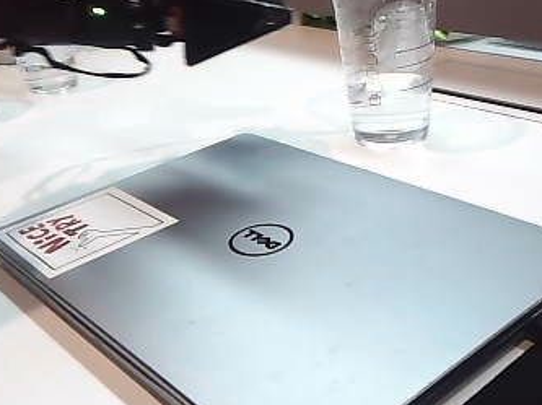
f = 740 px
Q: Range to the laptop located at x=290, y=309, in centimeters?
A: 37.8 centimeters
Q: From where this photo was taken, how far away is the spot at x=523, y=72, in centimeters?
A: 74.3 centimeters
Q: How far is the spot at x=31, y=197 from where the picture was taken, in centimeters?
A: 60.3 centimeters
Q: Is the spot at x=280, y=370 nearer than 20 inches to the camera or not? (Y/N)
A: Y
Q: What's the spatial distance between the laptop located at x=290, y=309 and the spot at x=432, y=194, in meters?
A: 0.151 meters
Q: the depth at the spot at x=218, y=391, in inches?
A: 12.9 inches
